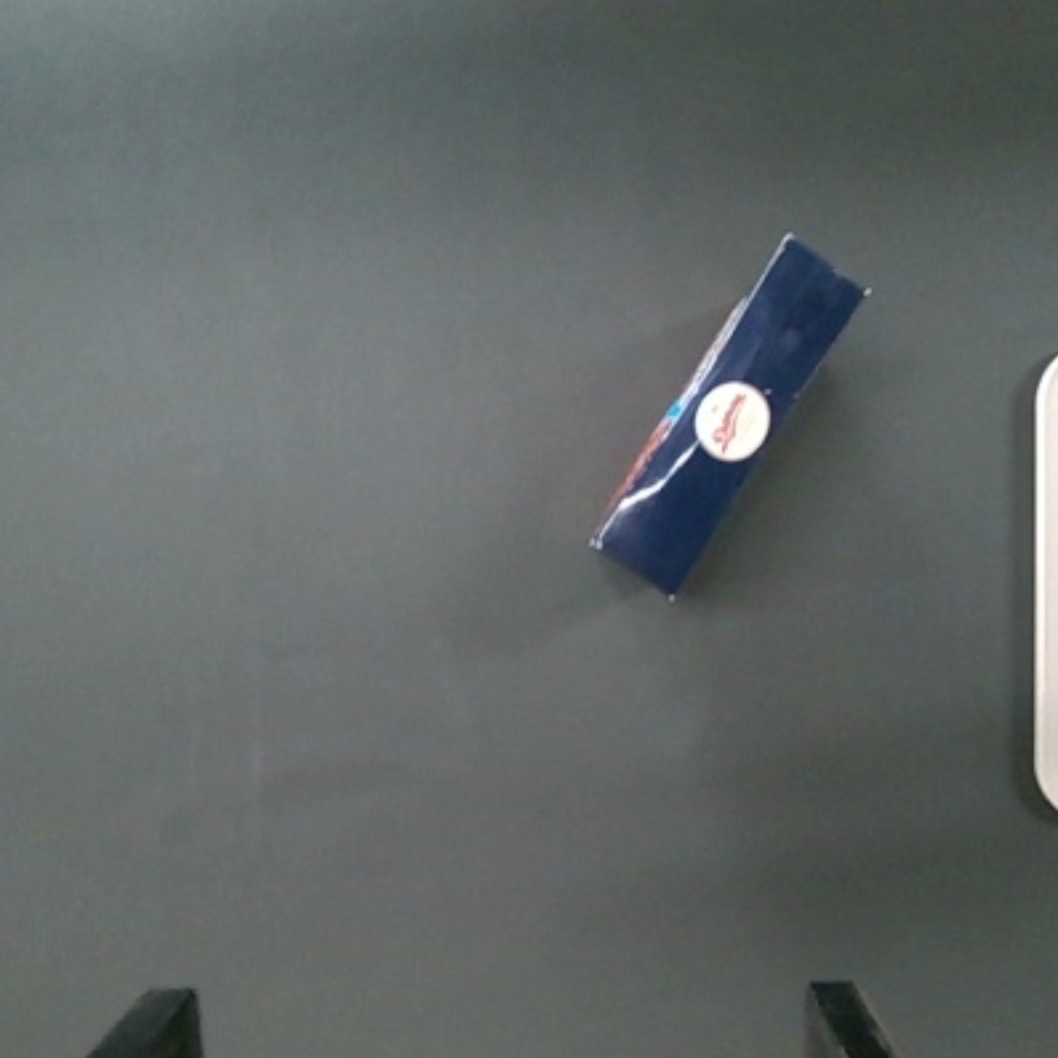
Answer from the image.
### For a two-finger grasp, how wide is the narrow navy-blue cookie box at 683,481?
4.2 cm

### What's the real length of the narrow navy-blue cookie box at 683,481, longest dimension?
14.9 cm

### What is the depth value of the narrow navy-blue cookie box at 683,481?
44.4 cm

